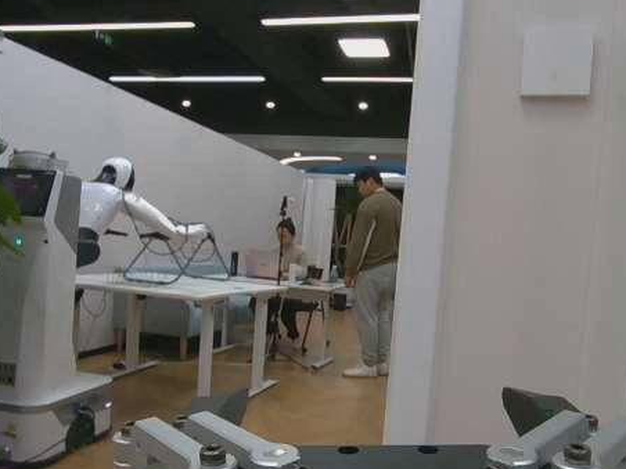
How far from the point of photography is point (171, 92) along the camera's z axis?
285.85 inches

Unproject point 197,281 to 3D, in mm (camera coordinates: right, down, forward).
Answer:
(-734, 303, 3507)

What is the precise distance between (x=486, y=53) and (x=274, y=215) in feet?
19.183

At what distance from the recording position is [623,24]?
0.680 meters

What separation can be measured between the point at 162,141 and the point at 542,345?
4.602 metres

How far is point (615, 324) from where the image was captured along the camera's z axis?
0.670 meters

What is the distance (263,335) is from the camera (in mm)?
3518

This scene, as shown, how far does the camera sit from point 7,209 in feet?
6.647

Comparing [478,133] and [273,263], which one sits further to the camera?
[273,263]

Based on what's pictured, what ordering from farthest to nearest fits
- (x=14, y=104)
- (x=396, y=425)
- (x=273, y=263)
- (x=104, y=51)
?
(x=104, y=51) → (x=273, y=263) → (x=14, y=104) → (x=396, y=425)

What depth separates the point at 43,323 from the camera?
229.2 centimetres

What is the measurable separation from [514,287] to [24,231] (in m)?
2.163

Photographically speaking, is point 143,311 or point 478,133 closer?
point 478,133

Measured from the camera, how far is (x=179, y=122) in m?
5.105

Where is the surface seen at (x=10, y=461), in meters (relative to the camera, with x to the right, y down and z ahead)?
(-1.236, 0.931, 2.236)

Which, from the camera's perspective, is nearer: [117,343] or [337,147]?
[117,343]

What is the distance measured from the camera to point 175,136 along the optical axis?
507.3 cm

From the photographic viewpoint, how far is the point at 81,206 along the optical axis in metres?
2.663

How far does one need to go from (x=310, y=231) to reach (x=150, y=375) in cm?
282.5

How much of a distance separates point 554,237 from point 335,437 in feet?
7.760

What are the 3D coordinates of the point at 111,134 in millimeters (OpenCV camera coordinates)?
(-1544, -760, 4343)

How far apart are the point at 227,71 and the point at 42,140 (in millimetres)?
3660

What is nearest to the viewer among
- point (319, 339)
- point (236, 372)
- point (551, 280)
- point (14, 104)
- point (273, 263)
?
point (551, 280)
